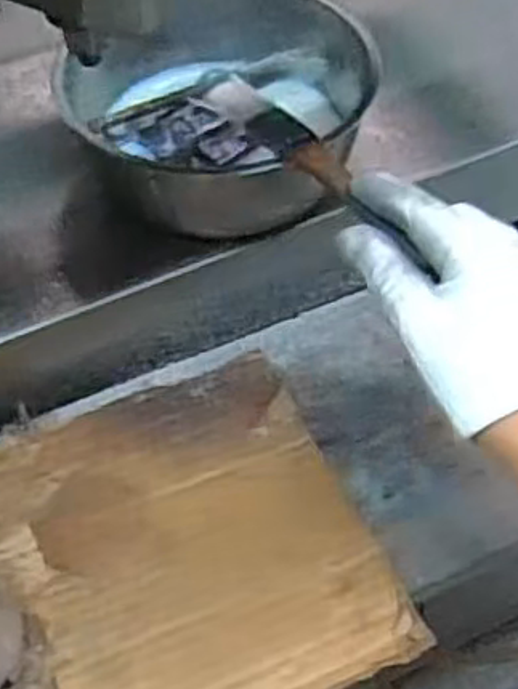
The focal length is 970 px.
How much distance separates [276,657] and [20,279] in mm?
270

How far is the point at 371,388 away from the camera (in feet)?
1.936

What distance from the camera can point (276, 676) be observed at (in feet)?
1.556

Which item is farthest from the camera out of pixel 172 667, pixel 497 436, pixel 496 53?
pixel 496 53

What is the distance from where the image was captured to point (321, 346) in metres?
0.614

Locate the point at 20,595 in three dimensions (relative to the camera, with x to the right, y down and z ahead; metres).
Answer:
(-0.125, 0.132, 0.502)

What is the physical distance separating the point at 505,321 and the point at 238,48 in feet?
0.971

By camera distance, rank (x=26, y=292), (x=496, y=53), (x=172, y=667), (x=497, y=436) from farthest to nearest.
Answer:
1. (x=496, y=53)
2. (x=26, y=292)
3. (x=172, y=667)
4. (x=497, y=436)

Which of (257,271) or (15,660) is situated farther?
(257,271)

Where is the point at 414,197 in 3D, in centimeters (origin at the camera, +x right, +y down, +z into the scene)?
(7.3, -6.9, 46.3)

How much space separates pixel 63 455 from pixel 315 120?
27.6 cm

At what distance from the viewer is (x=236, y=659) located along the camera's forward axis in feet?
1.579

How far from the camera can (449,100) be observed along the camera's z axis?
705 millimetres

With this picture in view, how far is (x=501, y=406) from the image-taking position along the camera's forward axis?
43.6 cm

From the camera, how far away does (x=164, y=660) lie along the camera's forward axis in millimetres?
483

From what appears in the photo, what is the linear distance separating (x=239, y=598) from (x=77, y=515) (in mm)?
104

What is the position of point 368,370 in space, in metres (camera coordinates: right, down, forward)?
(0.067, 0.017, 0.600)

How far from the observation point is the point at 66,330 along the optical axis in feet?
1.908

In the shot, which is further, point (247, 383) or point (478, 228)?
point (247, 383)

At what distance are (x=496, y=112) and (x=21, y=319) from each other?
1.178ft

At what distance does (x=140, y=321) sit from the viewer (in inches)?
23.68

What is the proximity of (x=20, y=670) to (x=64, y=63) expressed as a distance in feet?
1.104

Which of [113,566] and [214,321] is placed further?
[214,321]
